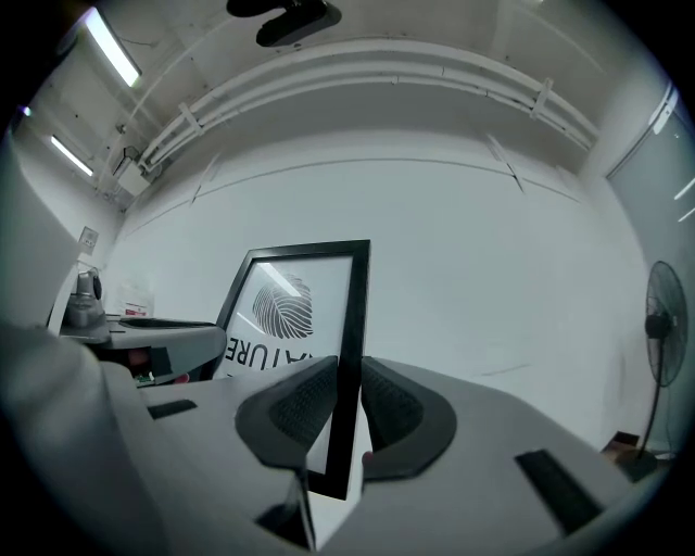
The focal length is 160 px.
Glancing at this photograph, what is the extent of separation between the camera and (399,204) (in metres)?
0.741

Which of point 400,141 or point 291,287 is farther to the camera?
point 400,141

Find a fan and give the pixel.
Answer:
[656, 346]

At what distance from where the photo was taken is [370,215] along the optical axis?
741mm

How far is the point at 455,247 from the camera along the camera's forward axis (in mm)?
636

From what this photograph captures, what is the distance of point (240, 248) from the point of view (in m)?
0.807

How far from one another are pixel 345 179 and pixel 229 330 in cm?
92.4

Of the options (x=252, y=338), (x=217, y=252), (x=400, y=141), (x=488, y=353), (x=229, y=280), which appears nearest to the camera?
(x=252, y=338)

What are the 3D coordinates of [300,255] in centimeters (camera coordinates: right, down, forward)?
(-4.6, -2.0, 15.6)

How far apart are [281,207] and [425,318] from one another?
2.934 ft

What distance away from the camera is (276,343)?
0.130 meters

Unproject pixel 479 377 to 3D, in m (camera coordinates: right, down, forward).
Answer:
(0.501, 0.387, 0.466)

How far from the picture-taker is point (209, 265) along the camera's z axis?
815 mm

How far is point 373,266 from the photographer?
0.662 metres

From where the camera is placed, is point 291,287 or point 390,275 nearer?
point 291,287

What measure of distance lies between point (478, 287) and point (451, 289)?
0.128 meters

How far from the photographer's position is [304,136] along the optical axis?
111.0 cm

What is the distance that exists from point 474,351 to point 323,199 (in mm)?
975
